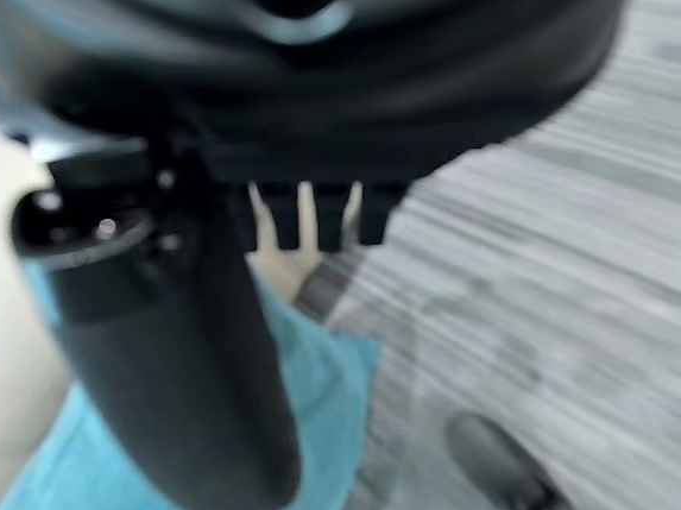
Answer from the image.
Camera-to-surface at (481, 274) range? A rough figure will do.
572 millimetres
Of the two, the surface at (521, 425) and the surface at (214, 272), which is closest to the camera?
the surface at (214, 272)
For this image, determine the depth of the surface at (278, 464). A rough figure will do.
82 millimetres
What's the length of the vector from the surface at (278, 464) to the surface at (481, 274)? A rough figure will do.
545 millimetres
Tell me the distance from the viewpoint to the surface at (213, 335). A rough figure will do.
65 millimetres
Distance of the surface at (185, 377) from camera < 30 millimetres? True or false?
false
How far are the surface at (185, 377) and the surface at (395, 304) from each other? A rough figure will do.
546 millimetres
